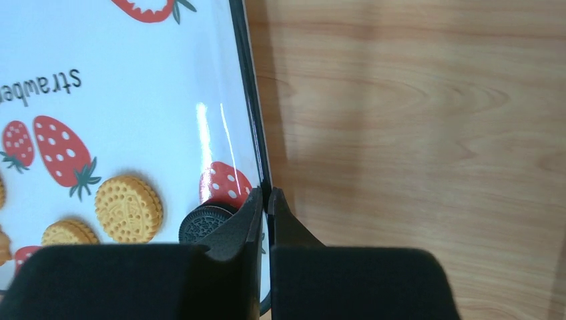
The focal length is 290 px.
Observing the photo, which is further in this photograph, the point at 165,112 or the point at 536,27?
the point at 165,112

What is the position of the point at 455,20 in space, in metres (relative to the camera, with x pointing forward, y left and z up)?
(0.120, -0.074, 0.058)

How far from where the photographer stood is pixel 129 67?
0.167 meters

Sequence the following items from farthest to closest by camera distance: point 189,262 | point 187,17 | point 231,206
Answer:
point 231,206 → point 187,17 → point 189,262

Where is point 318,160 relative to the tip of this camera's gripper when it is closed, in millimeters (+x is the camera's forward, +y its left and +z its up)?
(3, -26, 19)

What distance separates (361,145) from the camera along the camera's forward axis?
14.4 centimetres

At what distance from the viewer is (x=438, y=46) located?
12.4cm

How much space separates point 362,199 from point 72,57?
0.633 ft

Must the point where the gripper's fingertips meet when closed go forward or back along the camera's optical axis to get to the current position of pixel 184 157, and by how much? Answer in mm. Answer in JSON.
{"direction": "forward", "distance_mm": 24}

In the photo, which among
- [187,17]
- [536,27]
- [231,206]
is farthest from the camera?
[231,206]

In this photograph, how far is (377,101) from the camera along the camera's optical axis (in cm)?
13.7

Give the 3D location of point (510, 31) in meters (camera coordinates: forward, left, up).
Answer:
(0.115, -0.094, 0.052)

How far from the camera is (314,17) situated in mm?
135

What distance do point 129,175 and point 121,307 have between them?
17.8cm

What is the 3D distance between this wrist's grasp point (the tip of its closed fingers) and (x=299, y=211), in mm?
24

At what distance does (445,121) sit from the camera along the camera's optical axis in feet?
0.427

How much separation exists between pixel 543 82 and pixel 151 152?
0.655 ft

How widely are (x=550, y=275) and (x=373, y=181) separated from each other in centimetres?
9.1

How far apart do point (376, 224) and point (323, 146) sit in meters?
0.050

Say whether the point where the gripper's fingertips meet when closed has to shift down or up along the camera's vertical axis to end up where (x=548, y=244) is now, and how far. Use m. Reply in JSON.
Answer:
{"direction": "down", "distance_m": 0.020}

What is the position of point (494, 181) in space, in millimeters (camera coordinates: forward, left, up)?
(130, -98, -10)

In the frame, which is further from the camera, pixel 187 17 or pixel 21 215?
pixel 21 215

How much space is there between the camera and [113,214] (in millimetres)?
188

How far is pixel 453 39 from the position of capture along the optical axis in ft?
0.399

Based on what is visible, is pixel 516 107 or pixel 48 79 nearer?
pixel 516 107

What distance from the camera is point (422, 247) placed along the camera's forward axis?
5.81 inches

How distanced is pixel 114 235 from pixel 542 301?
24.4 cm
